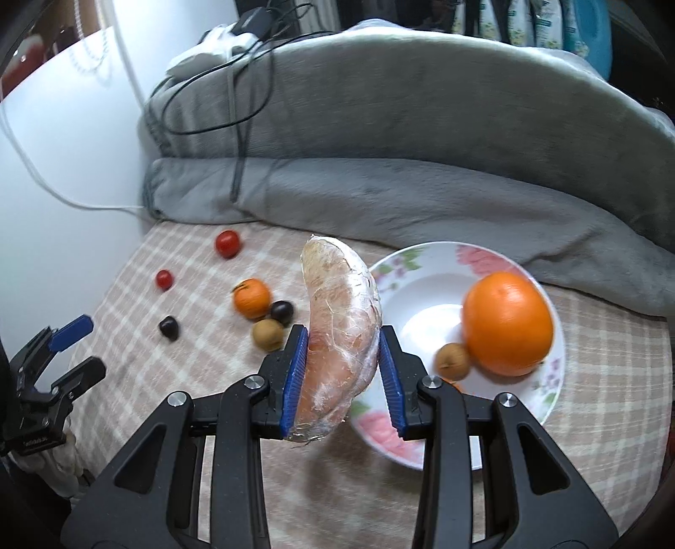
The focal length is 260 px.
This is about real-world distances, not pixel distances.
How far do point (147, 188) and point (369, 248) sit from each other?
0.38 m

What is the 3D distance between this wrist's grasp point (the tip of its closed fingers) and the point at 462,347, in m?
0.09

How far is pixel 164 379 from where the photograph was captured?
0.658 ft

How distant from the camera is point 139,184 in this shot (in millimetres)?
350

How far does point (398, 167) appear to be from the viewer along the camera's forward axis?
9.01 inches

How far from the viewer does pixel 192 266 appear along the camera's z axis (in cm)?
29.5

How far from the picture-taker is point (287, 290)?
0.825 ft

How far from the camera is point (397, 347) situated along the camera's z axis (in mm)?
101

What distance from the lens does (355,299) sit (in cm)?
11.1

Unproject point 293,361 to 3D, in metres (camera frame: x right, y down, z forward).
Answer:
(-0.017, 0.035, 0.091)

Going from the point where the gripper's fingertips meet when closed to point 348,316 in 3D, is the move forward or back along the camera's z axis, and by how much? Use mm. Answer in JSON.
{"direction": "back", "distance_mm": 21}

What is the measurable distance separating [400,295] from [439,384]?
0.13m

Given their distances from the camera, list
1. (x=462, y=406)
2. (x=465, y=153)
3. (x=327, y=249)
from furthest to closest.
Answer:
(x=465, y=153) → (x=327, y=249) → (x=462, y=406)

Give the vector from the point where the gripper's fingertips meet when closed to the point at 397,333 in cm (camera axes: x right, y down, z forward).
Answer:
(4.5, 1.7, 6.9)

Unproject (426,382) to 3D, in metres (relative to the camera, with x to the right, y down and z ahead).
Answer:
(0.029, 0.038, 0.077)

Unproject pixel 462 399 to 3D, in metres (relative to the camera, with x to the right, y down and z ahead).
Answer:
(0.038, 0.041, 0.067)

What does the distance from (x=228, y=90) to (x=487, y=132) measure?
283 mm

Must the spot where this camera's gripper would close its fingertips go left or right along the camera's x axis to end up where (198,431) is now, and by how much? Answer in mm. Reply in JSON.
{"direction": "left", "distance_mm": 46}

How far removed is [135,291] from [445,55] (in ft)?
1.48

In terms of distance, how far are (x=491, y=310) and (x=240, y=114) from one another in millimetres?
325

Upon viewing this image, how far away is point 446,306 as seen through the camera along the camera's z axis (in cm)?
20.5

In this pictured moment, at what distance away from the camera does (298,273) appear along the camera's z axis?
0.26 meters

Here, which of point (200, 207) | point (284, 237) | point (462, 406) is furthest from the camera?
point (200, 207)

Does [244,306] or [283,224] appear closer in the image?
[244,306]

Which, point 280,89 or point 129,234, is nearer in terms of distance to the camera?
point 280,89

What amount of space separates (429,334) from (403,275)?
0.175 ft

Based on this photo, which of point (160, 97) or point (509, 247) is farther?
point (160, 97)
